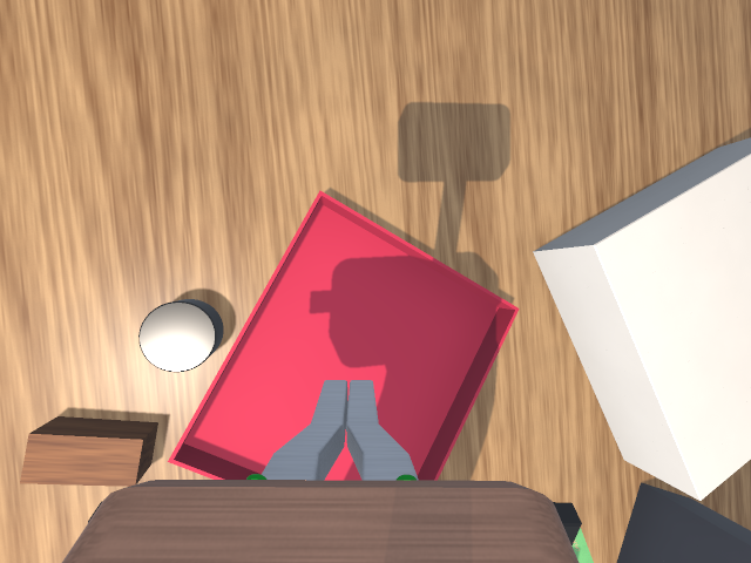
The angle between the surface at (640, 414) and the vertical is 0 deg.
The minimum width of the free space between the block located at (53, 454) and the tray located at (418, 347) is 0.016 meters.
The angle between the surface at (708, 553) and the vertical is 0 deg.
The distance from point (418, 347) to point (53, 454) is 0.249 meters.
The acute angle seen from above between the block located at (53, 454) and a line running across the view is 9 deg.
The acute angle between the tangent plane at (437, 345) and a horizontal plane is 0 deg.
